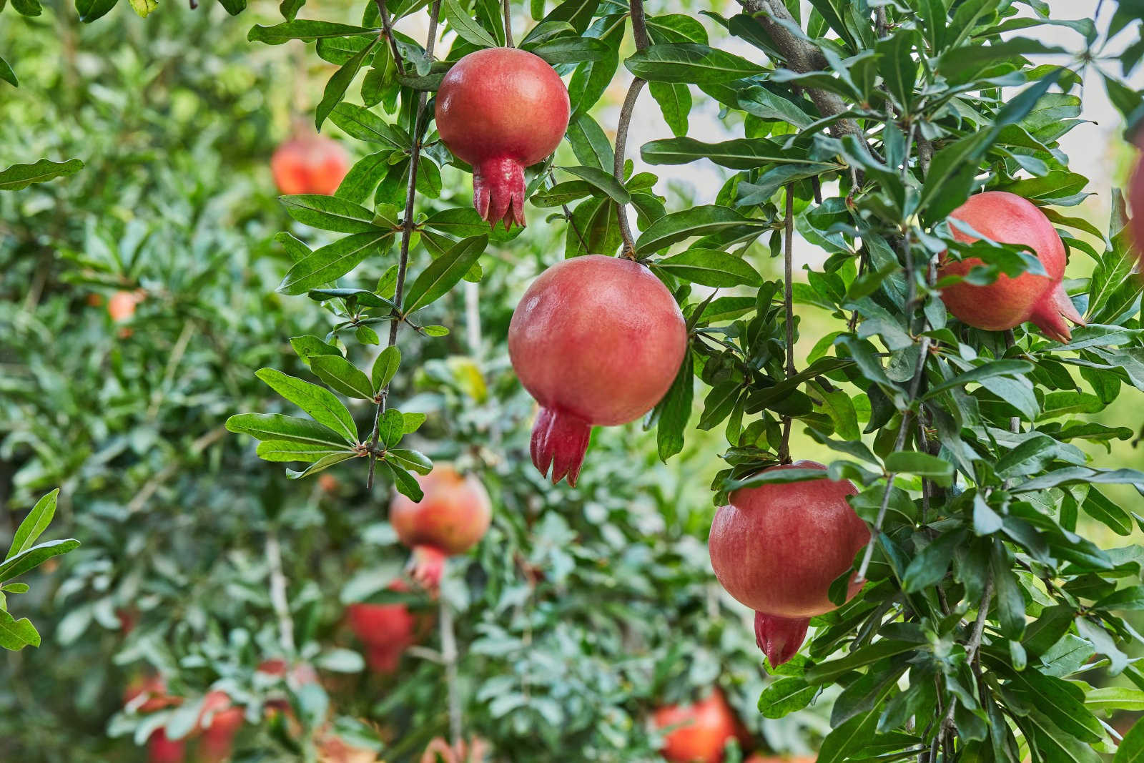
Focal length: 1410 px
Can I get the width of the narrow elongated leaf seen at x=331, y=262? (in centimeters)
1.8
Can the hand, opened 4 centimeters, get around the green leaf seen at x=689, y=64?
Yes
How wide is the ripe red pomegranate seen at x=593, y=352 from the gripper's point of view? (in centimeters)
7.6
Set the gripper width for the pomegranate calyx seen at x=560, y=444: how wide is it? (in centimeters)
2.7
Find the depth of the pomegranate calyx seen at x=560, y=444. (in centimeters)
65.3
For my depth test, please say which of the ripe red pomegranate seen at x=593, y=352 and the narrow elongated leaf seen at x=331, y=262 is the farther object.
narrow elongated leaf
